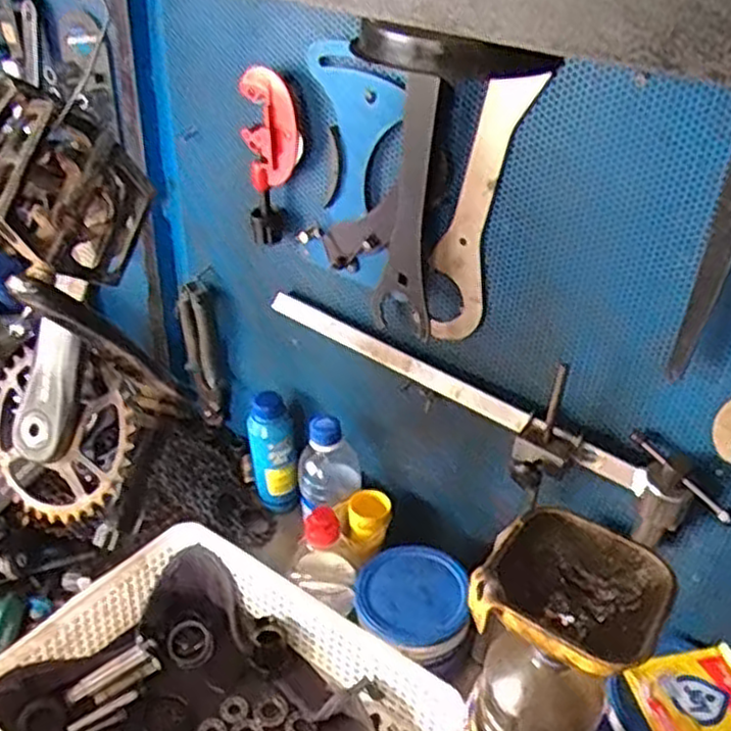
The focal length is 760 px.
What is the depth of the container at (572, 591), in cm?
43.3
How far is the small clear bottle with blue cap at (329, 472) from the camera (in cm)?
77.7
